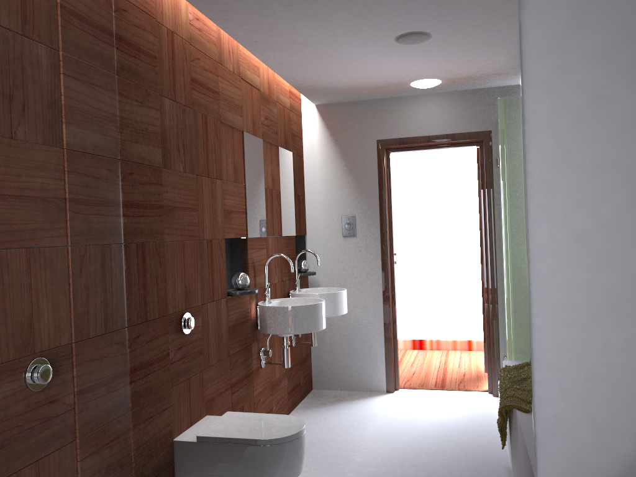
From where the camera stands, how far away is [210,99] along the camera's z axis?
1.98m

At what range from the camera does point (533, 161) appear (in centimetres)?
172

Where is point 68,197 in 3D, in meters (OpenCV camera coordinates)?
(-0.82, -0.13, 1.80)

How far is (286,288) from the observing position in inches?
75.6

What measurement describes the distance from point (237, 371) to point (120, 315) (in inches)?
19.3

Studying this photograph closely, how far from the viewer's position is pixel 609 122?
1.66 metres

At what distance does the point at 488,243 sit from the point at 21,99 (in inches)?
58.5

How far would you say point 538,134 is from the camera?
1717mm

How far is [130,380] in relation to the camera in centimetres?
209

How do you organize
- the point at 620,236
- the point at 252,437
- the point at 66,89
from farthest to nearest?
the point at 252,437, the point at 66,89, the point at 620,236

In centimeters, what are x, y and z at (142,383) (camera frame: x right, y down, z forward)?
(-66, 55, 208)

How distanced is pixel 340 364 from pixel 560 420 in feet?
2.33

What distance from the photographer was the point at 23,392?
1.60 meters

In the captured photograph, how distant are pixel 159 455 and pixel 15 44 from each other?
1483 millimetres

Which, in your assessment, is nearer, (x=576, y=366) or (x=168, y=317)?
(x=576, y=366)

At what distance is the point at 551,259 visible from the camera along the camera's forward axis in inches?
67.5

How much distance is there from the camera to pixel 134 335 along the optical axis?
2082 mm

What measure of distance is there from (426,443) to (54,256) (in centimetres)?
134

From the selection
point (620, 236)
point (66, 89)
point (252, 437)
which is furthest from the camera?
point (252, 437)

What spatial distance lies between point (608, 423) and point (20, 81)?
205 centimetres

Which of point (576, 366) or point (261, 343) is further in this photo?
point (261, 343)

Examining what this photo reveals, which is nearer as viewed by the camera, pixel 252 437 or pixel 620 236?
pixel 620 236

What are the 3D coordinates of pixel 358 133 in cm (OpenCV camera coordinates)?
(13, -35, 184)
